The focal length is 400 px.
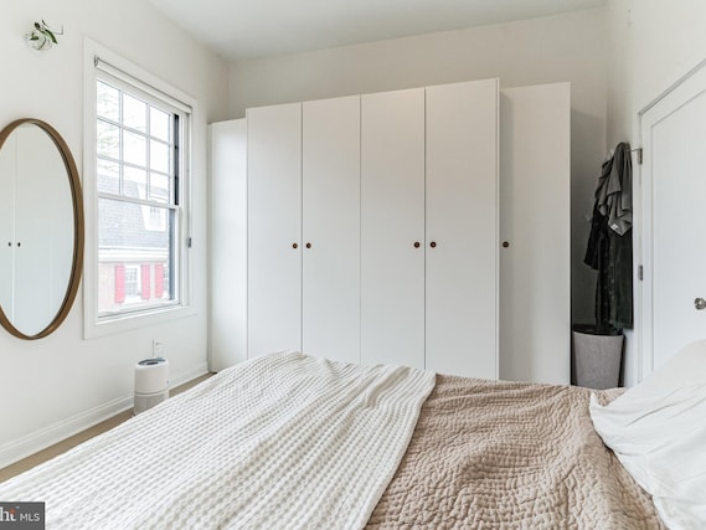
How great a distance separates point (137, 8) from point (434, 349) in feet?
10.4

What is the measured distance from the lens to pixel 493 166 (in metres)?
2.63

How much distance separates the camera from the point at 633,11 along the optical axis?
237cm

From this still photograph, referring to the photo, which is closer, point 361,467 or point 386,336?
point 361,467

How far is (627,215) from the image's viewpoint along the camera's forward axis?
241 cm

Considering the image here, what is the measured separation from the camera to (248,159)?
3236 millimetres

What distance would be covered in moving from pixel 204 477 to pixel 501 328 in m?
2.35

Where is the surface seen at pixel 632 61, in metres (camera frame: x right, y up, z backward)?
(1.71, 1.24, -2.41)

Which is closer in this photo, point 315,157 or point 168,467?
point 168,467

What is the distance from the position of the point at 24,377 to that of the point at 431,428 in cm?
223

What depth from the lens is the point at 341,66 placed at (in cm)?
346

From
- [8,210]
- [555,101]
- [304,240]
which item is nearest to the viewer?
[8,210]

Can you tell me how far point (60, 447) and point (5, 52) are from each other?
2116mm

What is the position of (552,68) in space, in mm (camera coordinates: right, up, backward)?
(1516, 1487, -2992)

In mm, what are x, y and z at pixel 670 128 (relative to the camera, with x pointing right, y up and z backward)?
(1600, 687, -1982)

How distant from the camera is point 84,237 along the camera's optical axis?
96.2 inches

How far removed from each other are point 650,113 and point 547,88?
0.65m

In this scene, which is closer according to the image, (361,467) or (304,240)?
(361,467)

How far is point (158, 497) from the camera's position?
0.78m

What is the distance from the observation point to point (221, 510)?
2.44 ft

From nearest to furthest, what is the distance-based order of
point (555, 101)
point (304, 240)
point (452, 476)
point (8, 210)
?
point (452, 476)
point (8, 210)
point (555, 101)
point (304, 240)

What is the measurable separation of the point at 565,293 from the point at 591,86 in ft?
5.19

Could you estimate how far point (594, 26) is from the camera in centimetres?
290
